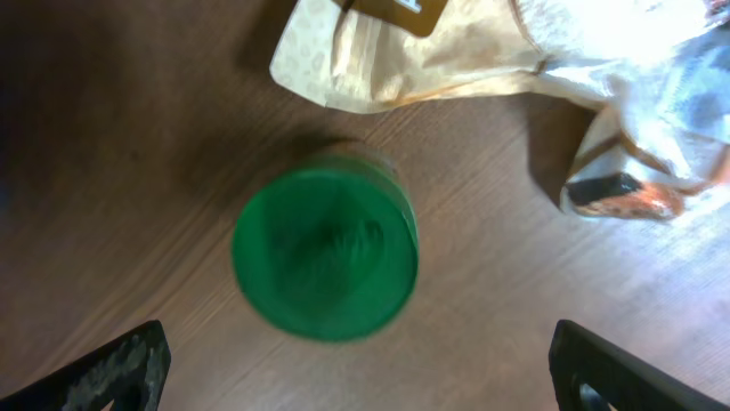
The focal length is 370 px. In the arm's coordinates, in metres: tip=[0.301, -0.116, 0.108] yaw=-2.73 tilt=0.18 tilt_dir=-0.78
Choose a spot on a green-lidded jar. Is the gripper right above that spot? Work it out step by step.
Green-lidded jar: at (325, 235)
Spot straight below the gripper: (368, 280)
Error right in the image: about -0.014 m
Error up in the image: about 0.016 m
Image right, in the arm's axes = (cos(yaw), sin(yaw)) = (cos(-2.73), sin(-2.73)) = (-0.916, -0.400)
Image up, in the arm's axes = (-sin(yaw), cos(yaw)) = (0.400, -0.916)
Move = error right * image right + error up * image up = -0.014 * (-0.916, -0.400) + 0.016 * (0.400, -0.916) = (0.019, -0.009) m
Target = tip + move = (0.301, -0.116) + (0.019, -0.009) = (0.320, -0.125) m
Length of the move = sqrt(0.019^2 + (-0.009)^2) = 0.021 m
Lined up (within 0.02 m)? 0.021 >= 0.02, so no
